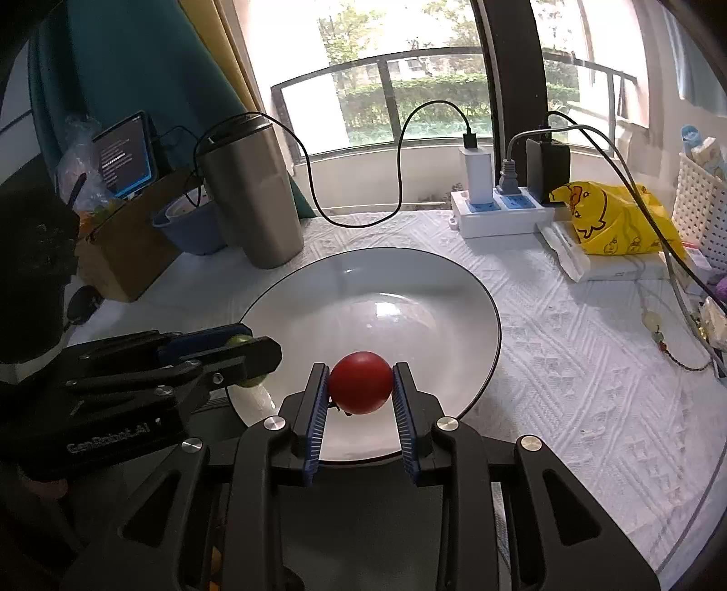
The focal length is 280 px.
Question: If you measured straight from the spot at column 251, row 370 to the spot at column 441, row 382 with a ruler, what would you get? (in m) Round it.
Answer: 0.10m

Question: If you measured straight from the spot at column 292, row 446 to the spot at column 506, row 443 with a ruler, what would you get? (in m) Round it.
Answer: 0.06m

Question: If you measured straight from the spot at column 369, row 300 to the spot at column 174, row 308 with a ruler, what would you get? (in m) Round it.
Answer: 0.25m

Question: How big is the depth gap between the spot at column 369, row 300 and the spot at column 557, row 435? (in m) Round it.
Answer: 0.11m

